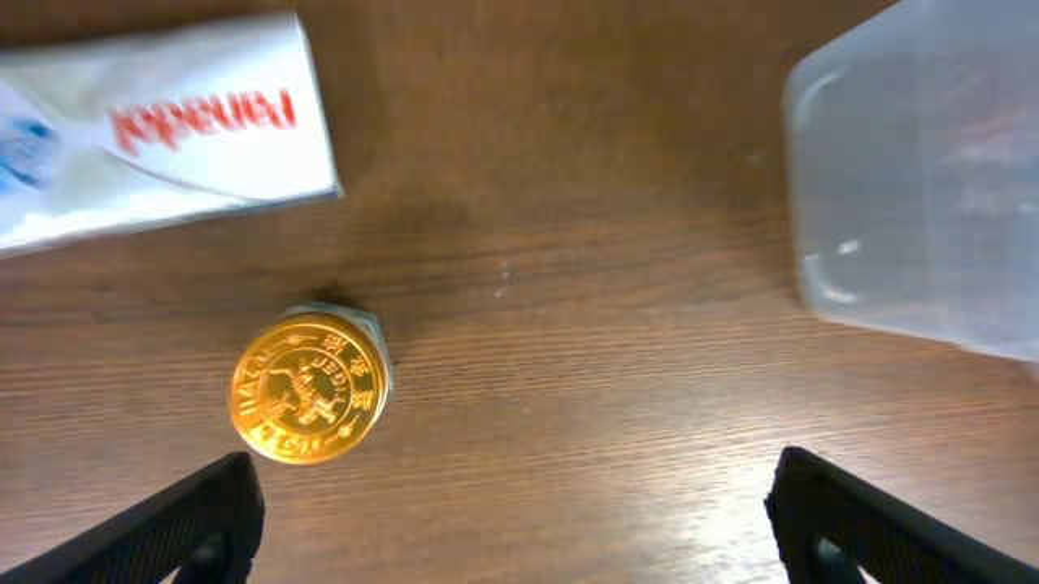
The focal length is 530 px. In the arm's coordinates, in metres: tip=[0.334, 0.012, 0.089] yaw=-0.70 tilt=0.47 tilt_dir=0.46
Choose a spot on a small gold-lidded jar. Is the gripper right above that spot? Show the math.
Small gold-lidded jar: at (312, 383)
Spot straight below the gripper: (462, 373)
Error right in the picture ~ -0.044 m
Error up in the picture ~ 0.009 m
Picture right, in the arm's axes = (cos(yaw), sin(yaw)) = (cos(-0.70), sin(-0.70)) = (0.765, -0.644)
Picture up, in the arm's axes = (-sin(yaw), cos(yaw)) = (0.644, 0.765)
Move = error right * picture right + error up * picture up = -0.044 * (0.765, -0.644) + 0.009 * (0.644, 0.765) = (-0.028, 0.035) m
Target = tip + move = (0.334, 0.012) + (-0.028, 0.035) = (0.306, 0.047) m
Length of the move = sqrt((-0.028)**2 + 0.035**2) = 0.045 m
Lined up (within 0.02 m)? 0.045 >= 0.02, so no
